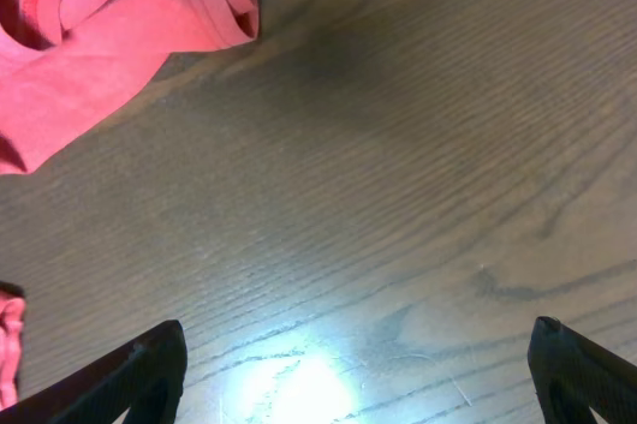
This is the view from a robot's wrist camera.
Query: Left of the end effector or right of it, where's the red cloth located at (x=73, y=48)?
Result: left
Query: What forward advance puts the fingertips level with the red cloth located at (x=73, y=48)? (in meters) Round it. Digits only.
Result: 0.18
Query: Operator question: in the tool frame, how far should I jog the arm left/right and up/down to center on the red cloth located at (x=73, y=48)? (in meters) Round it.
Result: left 0.17, up 0.06
